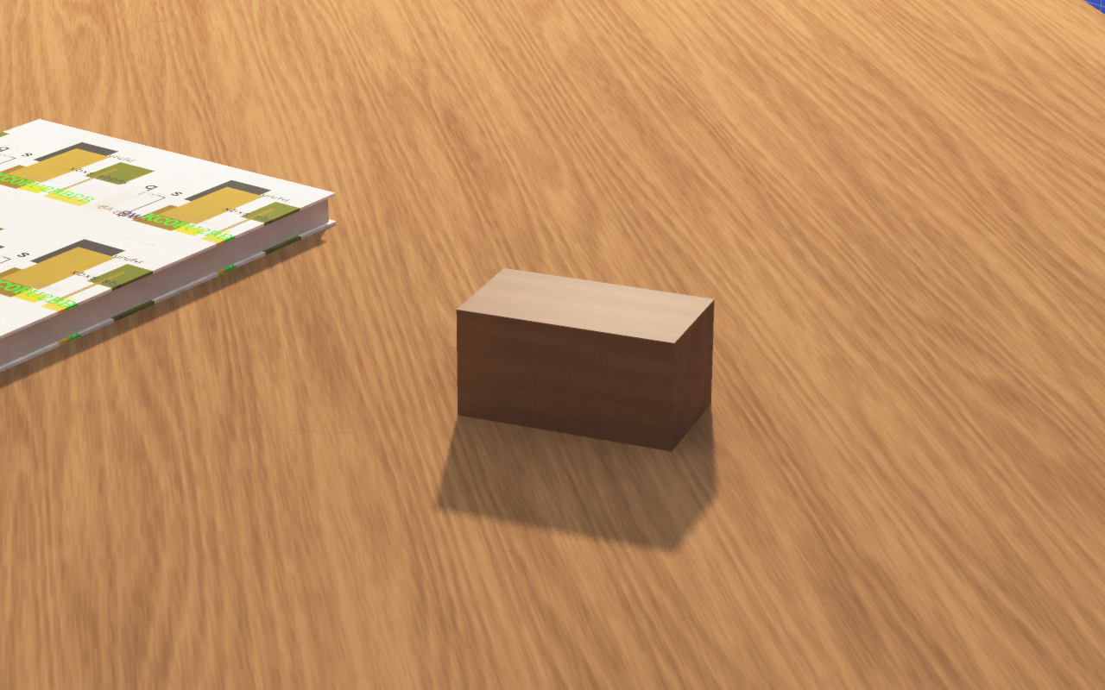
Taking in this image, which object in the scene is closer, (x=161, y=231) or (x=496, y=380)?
(x=496, y=380)

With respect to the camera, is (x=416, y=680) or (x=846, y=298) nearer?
(x=416, y=680)

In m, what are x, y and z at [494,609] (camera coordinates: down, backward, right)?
(0.065, -0.618, -0.014)

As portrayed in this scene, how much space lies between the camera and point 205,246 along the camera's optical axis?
0.817 metres

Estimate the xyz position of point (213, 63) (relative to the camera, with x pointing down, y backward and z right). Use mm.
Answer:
(-116, -1046, -140)

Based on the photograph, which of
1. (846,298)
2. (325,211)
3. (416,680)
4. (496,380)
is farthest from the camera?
(325,211)

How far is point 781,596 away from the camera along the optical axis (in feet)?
2.050

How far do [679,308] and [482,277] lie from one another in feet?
0.414

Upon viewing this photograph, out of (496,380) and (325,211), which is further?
(325,211)

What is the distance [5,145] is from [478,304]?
0.270 m

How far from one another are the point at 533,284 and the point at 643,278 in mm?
101

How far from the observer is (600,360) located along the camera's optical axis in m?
0.699

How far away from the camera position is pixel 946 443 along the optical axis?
707mm

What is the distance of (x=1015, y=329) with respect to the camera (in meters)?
0.784

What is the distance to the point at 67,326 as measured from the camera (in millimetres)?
772

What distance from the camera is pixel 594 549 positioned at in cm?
64.7

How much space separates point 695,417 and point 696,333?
0.027 m

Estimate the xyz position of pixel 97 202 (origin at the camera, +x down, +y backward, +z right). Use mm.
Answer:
(-48, -855, -154)

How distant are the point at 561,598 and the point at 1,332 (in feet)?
0.716

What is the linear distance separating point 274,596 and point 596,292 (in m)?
0.149

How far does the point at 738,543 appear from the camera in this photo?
2.135ft

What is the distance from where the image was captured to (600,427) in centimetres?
70.7

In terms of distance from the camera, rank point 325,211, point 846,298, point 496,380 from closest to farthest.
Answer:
1. point 496,380
2. point 846,298
3. point 325,211
